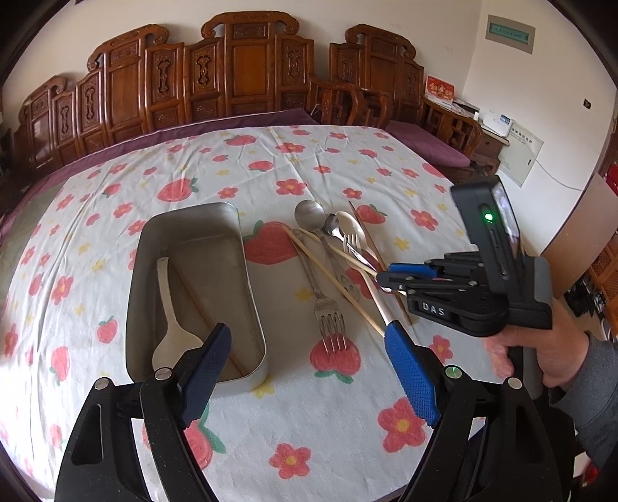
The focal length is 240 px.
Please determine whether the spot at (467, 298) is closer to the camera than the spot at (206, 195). Yes
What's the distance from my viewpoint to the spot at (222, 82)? Approximately 90.7 centimeters.
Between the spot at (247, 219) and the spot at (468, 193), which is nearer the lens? The spot at (468, 193), it seems.
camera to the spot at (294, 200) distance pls 37.6 centimeters.
